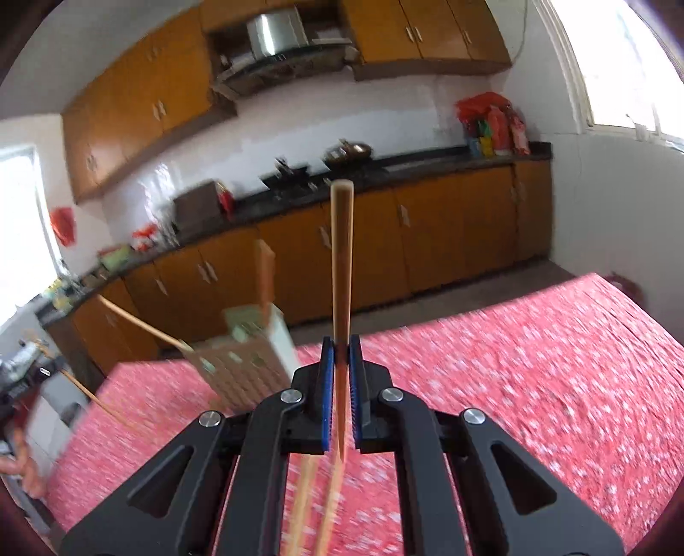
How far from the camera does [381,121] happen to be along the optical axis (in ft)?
5.38

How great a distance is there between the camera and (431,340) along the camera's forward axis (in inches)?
15.61

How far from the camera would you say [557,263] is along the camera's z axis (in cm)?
145.8

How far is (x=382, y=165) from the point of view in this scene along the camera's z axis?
1.76m

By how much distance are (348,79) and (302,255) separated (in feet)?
4.35

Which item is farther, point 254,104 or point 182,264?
point 254,104

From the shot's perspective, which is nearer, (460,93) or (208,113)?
(208,113)

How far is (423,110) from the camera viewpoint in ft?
5.26

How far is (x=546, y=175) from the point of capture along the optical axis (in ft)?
4.13

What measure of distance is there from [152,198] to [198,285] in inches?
41.84

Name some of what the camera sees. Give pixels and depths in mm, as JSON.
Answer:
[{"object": "holder", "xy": [248, 359], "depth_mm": 283}]

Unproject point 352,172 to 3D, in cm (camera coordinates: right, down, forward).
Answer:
(6.2, -63.5, 149.8)

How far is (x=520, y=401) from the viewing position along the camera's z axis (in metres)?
0.24

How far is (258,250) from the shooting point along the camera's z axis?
4.605 feet

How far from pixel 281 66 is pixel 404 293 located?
1.59 m

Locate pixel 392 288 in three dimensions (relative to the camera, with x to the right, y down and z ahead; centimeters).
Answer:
(30.1, 6.2, 155.4)

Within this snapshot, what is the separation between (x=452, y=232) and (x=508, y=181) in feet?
1.63
